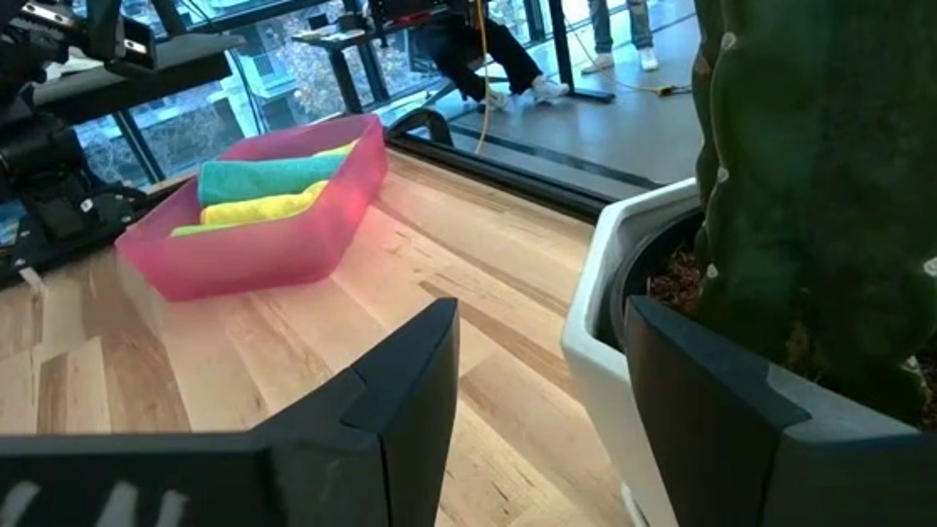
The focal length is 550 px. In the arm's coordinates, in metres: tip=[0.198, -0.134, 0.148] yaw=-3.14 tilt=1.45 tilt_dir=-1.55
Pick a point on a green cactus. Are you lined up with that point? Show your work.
Green cactus: at (838, 158)
Where the gripper would land if it went straight down: below the image
Gap right in the image ≈ 0.066 m
Gap up in the image ≈ 0.019 m
Image right, in the arm's axes = (cos(yaw), sin(yaw)) = (cos(-3.14), sin(-3.14)) = (-1.000, -0.002)
Image up, in the arm's axes = (-sin(yaw), cos(yaw)) = (0.002, -1.000)
Move = gap right * image right + gap up * image up = 0.066 * (-1.000, -0.002) + 0.019 * (0.002, -1.000) = (-0.066, -0.019) m
Goal = tip + move = (0.198, -0.134) + (-0.066, -0.019) = (0.132, -0.153) m
Distance to move = sqrt((-0.066)^2 + (-0.019)^2) = 0.069 m
Lined up (within 0.02 m)? 0.069 >= 0.02, so no
